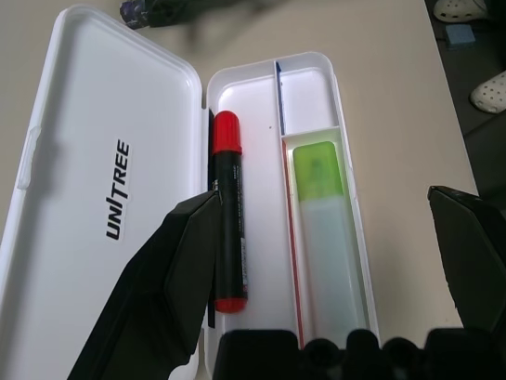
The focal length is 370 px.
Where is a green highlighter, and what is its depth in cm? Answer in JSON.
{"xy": [327, 219], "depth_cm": 21.2}
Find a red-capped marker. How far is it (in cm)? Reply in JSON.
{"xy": [229, 268], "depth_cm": 19.1}
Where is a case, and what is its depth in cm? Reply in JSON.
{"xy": [116, 149], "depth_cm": 18.4}
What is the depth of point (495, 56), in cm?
102.9
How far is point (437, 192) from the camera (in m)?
0.115
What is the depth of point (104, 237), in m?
0.164
